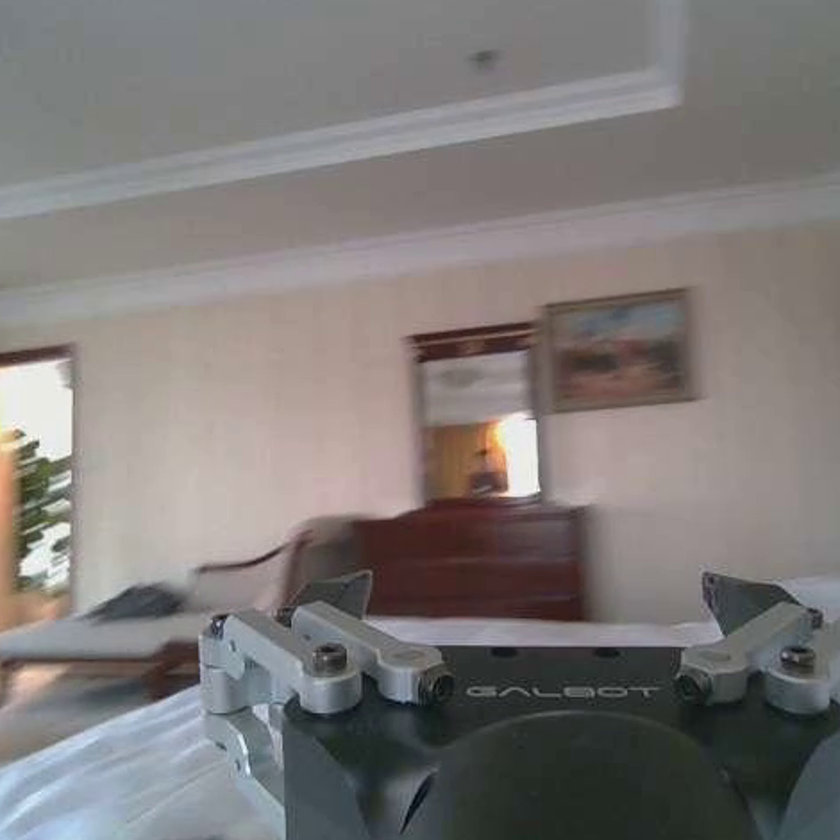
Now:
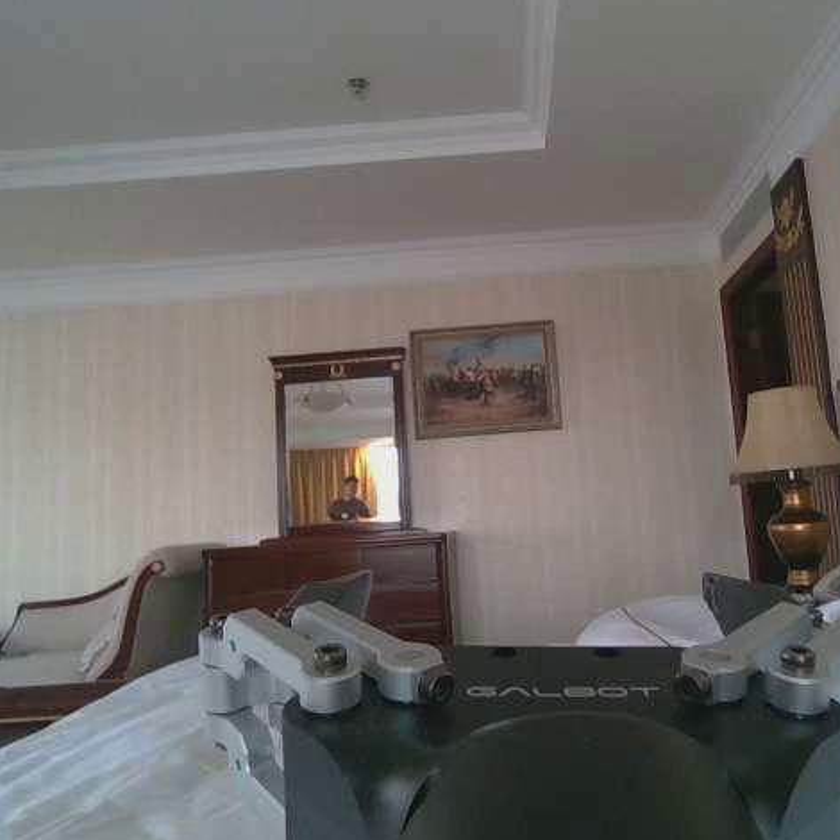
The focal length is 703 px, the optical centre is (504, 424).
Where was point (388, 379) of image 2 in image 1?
[521, 354]
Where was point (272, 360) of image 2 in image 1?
[411, 338]
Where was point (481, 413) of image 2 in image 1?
[615, 386]
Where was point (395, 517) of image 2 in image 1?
[532, 491]
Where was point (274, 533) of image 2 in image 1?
[416, 505]
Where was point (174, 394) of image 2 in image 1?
[322, 373]
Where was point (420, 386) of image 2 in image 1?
[554, 360]
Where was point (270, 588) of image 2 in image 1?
[413, 559]
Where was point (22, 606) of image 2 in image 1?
[202, 568]
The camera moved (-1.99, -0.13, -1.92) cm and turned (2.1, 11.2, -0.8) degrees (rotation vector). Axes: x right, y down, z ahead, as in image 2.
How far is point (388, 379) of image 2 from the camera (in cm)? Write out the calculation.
Same point in image 1: (521, 354)
Lens distortion: small
With the camera's turn undone = (521, 354) rotated by (-2.1, -11.2, 0.8) degrees = (383, 378)
Shift in x = 383 − 388 = -5 px, too small to triangulate
Estimated depth ≈ 372.2 cm
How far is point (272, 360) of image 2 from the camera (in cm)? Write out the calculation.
Same point in image 1: (411, 338)
Lens distortion: small
With the camera's turn undone = (411, 338) rotated by (-2.1, -11.2, 0.8) degrees = (267, 358)
Shift in x = 267 − 272 = -5 px, too small to triangulate
Estimated depth ≈ 368.2 cm
